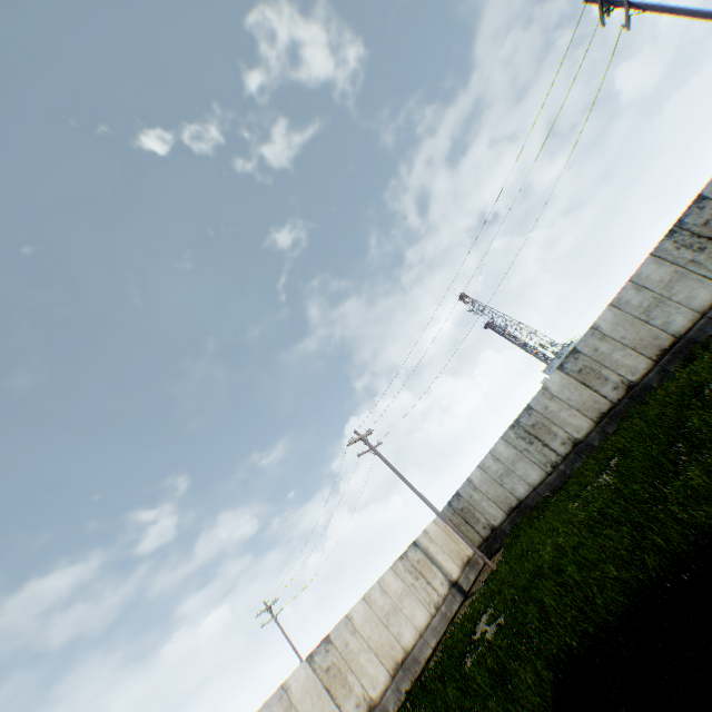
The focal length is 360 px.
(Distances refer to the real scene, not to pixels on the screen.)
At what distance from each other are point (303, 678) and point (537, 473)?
14.3 meters

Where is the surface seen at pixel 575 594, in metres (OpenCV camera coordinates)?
(4.33, 4.71, 7.02)

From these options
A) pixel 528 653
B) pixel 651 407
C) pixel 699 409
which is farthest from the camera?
pixel 651 407

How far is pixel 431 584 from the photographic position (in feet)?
61.9

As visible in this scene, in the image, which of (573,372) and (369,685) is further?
(573,372)

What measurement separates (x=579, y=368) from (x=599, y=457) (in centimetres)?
437

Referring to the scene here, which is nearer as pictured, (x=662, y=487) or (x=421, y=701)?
(x=662, y=487)

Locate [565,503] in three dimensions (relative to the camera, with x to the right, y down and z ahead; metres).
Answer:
(8.56, 6.02, 14.53)

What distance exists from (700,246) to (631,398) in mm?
6653

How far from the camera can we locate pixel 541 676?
654cm

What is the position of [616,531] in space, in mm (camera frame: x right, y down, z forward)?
(5994, 4026, 8180)

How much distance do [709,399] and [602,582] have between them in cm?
567

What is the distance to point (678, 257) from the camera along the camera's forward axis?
14438 millimetres

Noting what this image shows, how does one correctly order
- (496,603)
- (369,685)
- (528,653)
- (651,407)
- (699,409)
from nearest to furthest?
1. (528,653)
2. (699,409)
3. (496,603)
4. (651,407)
5. (369,685)

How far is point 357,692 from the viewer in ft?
45.5

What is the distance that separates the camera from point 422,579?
18.9 meters

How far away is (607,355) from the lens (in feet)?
53.7

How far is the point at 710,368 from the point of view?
1055cm

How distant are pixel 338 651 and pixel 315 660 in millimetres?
1071

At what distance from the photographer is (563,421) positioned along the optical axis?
17891 mm

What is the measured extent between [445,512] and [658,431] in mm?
15428

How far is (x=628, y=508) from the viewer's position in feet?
27.2

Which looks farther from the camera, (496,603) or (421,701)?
(496,603)
